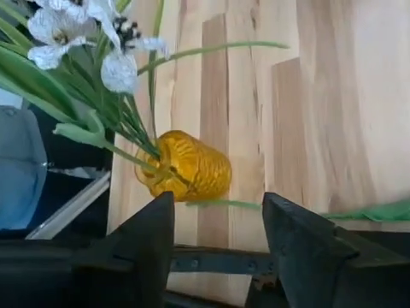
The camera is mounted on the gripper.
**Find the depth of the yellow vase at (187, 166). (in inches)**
10.2

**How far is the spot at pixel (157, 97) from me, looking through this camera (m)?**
0.419

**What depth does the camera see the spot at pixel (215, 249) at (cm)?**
30.0

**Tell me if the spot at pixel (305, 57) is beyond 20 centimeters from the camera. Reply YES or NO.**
YES.

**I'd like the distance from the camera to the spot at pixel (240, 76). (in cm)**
33.4

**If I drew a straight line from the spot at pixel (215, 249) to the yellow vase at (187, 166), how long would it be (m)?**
0.104

